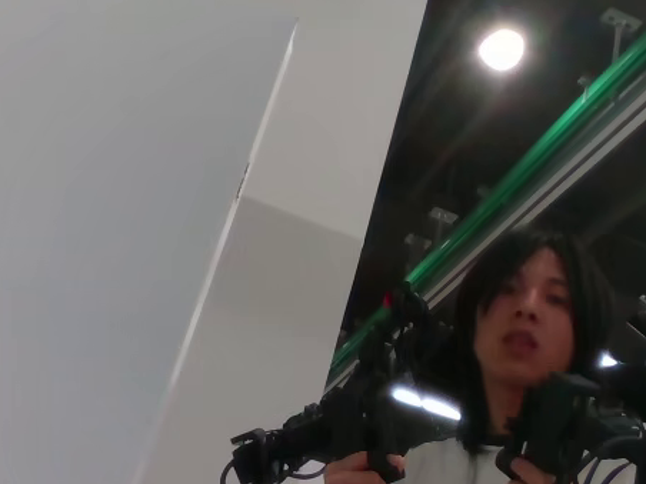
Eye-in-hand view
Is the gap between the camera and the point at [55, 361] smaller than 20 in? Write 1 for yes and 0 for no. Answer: 0
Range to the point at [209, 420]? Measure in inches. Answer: ~72.2 in
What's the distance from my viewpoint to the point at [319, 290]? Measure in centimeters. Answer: ~204.6 cm
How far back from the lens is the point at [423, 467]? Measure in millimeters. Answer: ~1192 mm
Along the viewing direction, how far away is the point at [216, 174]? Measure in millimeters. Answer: ~857 mm
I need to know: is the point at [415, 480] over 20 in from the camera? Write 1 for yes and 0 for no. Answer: 1
